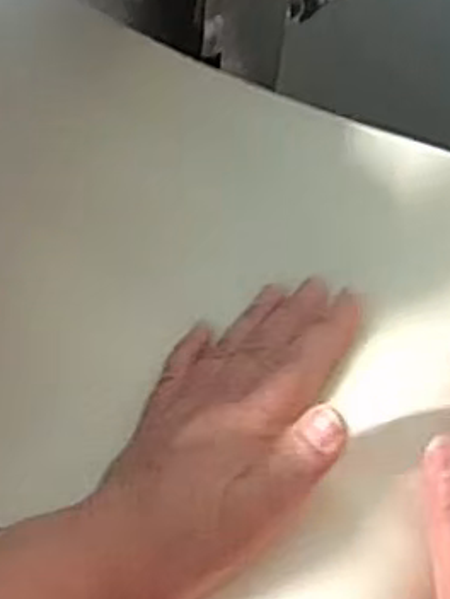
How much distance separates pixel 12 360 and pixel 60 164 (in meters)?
0.10

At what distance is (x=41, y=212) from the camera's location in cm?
49.7

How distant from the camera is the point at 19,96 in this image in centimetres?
49.6

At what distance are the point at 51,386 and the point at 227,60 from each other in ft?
0.94

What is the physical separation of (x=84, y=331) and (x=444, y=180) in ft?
0.63

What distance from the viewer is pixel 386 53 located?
852 millimetres

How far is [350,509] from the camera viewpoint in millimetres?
400

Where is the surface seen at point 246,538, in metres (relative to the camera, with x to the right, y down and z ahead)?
(0.008, 0.087, 0.374)

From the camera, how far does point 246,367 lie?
437mm

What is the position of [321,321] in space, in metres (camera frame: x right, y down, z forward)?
(0.043, 0.009, 0.444)

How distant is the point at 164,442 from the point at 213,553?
0.06m

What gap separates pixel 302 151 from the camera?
50.7 centimetres

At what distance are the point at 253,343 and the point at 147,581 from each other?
4.83 inches

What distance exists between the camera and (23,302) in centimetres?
48.7

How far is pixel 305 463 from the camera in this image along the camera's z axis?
0.38 meters

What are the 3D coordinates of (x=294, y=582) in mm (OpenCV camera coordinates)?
(27, 110, 396)

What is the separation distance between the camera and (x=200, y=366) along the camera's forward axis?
45.5 centimetres
